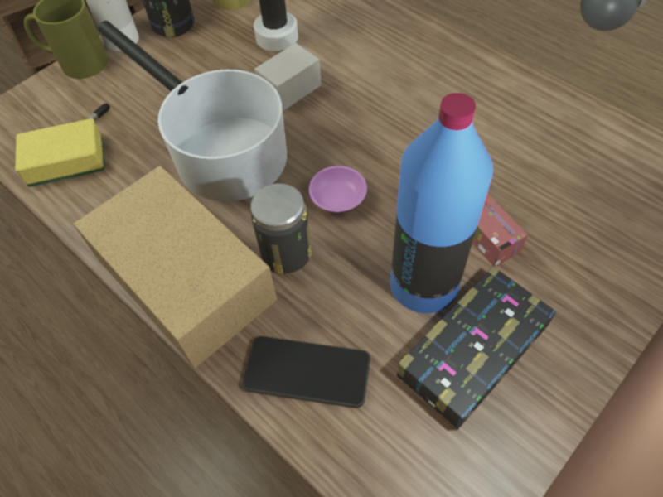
the spot at <204, 33> camera depth = 1066 mm
deeper of the plug seen at <99, 112> and the phone seen at <307, 371> = the plug
depth of the spot at <263, 239> = 727 mm
the sponge seen at <59, 152> depth estimate = 869 mm
the spot at <372, 67> observed depth = 1002 mm
the box seen at <292, 74> observed depth = 920 mm
